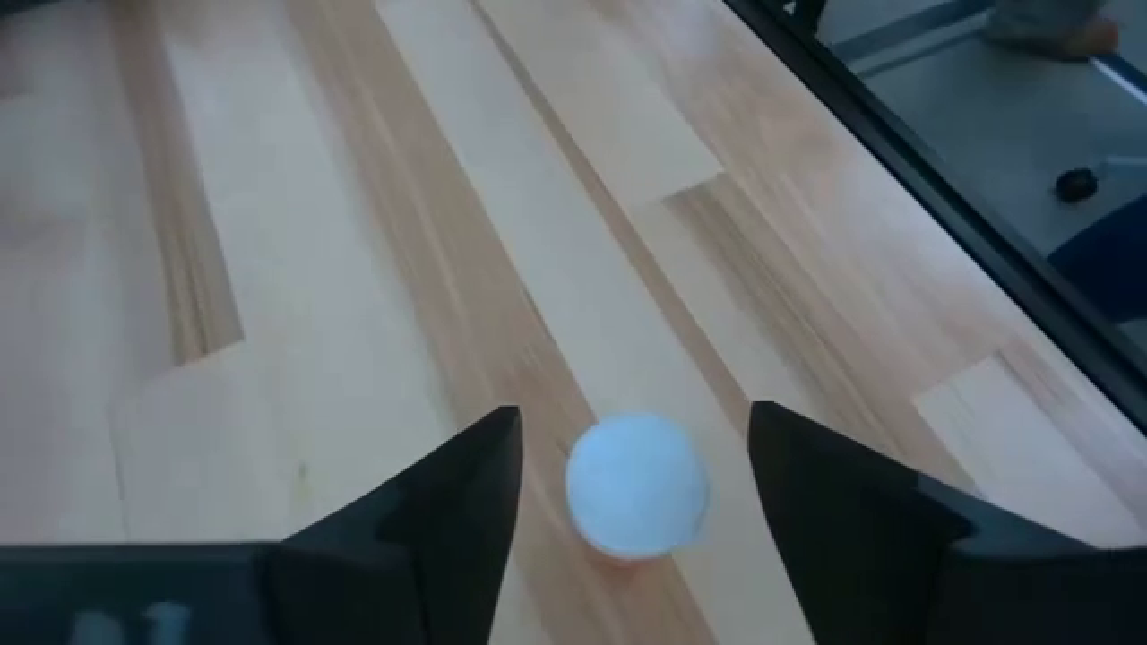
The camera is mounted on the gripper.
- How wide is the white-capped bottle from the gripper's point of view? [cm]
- Approximately 2.7 centimeters
